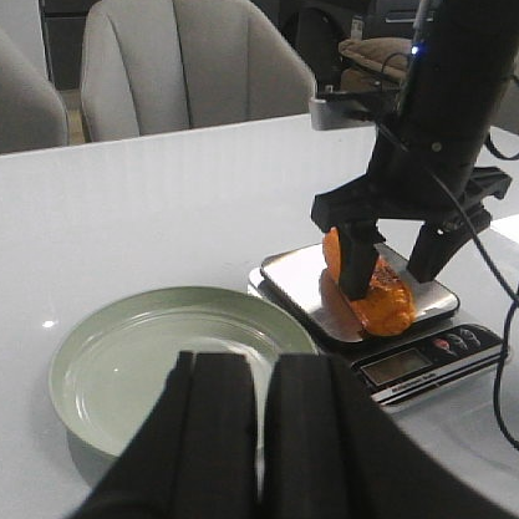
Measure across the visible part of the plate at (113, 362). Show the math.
True span ≈ 19.5 cm
Edges: (51, 393), (305, 331)
Span in the image = √((305 - 51)² + (393 - 331)²) = 261 px
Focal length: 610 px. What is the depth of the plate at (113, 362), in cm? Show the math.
Depth = focal length · true span / span in the image = 610 · 19.5 / 261 = 45.6 cm
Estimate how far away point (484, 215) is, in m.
0.45
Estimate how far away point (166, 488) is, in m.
0.08
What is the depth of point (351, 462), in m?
0.08
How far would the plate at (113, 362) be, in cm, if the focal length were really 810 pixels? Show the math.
Depth = focal length · true span / span in the image = 810 · 19.5 / 261 = 60.5 cm
